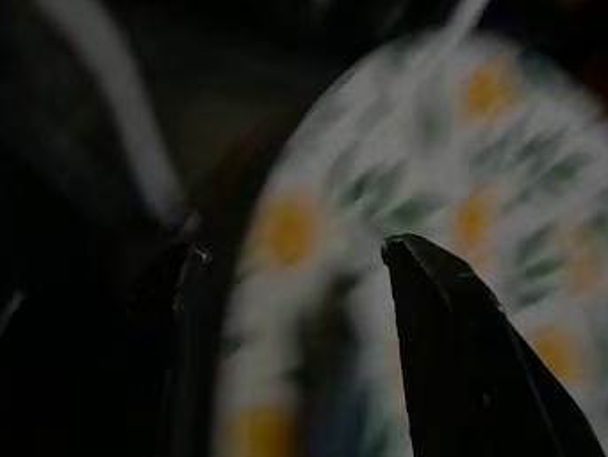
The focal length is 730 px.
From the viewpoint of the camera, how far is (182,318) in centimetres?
9.0

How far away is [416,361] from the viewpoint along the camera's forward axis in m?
0.099

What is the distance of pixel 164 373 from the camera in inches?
3.21

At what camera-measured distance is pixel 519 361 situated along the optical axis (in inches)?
3.29

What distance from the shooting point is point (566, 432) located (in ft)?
0.253

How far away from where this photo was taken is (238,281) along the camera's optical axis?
0.120 metres

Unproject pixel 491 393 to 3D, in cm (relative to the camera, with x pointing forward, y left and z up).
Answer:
(8.0, -2.0, -1.7)

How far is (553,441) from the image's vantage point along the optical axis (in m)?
0.076

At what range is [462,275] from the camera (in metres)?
0.097

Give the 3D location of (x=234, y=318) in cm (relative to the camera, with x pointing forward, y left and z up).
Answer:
(11.8, 1.1, -1.4)

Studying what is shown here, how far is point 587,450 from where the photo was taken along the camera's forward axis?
0.248 ft
